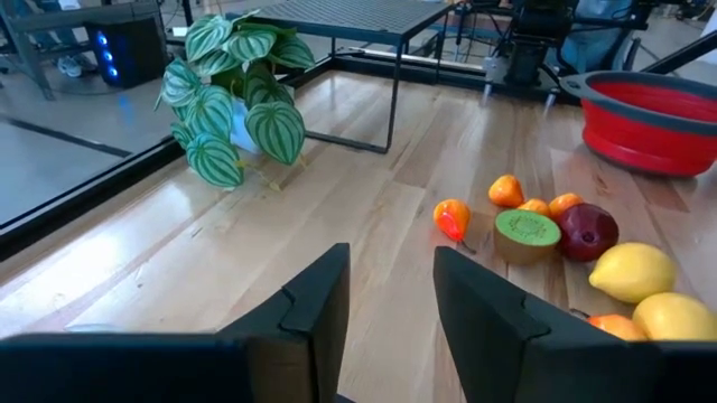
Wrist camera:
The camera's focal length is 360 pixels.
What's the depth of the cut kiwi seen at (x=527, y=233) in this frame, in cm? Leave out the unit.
28.5

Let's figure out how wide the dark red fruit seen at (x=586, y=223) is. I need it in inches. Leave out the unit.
1.9

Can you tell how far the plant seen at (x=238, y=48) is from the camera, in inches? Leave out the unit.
14.0

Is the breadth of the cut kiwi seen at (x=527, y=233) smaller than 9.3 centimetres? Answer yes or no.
Yes

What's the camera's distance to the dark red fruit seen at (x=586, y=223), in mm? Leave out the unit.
287

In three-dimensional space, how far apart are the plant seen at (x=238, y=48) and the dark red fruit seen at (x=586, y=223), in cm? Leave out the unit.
35.1

